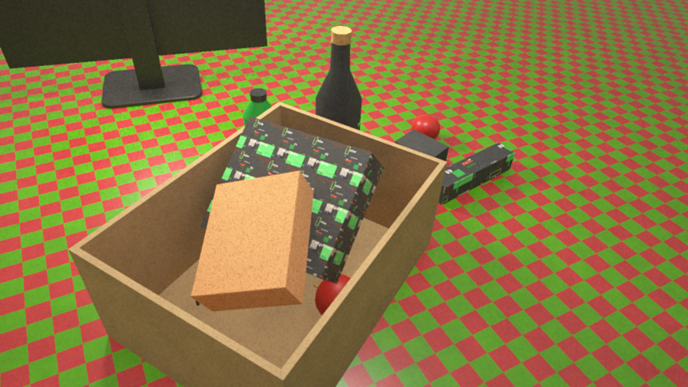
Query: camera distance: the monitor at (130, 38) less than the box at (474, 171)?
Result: no
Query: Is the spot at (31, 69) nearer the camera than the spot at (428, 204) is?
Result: no
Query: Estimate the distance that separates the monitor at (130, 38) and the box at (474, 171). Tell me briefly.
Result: Around 77.9 cm, point to point.
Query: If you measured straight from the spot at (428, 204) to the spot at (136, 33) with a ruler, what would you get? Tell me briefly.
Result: About 76.3 cm apart.
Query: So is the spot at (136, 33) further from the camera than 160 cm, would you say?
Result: no
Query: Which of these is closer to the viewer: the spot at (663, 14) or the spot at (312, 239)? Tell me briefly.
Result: Should be the spot at (312, 239).
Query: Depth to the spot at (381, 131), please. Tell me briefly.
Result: Maybe 108.7 cm.
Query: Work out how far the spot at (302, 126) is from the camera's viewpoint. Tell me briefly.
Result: 82.7 cm, roughly.
